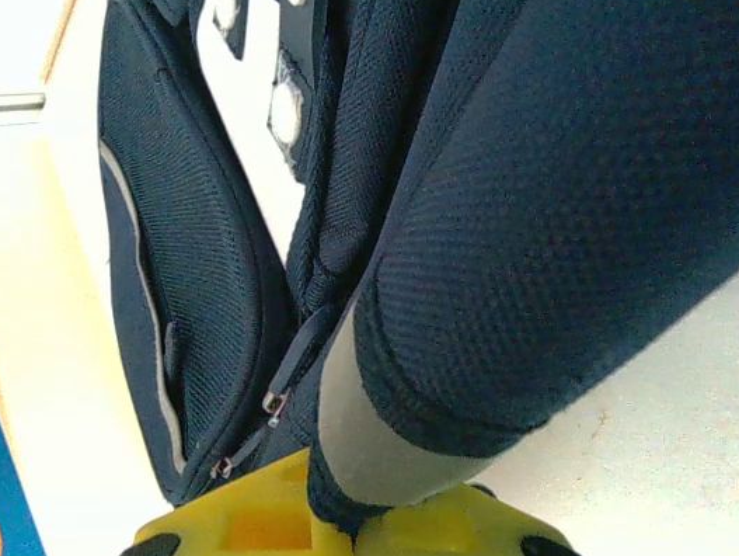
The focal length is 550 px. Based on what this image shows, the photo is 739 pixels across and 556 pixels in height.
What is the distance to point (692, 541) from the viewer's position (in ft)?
0.621

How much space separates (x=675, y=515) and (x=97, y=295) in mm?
630

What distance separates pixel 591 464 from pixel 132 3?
0.276 meters

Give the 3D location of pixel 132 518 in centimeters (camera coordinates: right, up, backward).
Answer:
(-27.6, -28.0, -62.5)

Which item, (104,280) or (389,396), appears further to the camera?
(104,280)

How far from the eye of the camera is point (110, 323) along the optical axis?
2.126 ft

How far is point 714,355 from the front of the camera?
0.554 feet

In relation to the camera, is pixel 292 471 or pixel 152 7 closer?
pixel 292 471

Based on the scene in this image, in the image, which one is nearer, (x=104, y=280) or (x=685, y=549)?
(x=685, y=549)

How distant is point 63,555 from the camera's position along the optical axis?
0.578 metres

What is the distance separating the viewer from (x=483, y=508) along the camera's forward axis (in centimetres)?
7.1

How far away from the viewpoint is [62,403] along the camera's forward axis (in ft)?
1.977

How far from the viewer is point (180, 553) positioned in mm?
59

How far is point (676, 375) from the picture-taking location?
17.9 centimetres

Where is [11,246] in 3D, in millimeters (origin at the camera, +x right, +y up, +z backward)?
(-405, 36, -601)

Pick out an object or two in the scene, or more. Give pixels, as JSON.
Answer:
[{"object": "bag", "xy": [557, 207]}]

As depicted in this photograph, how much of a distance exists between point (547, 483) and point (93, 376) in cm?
56.4

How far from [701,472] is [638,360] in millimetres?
40
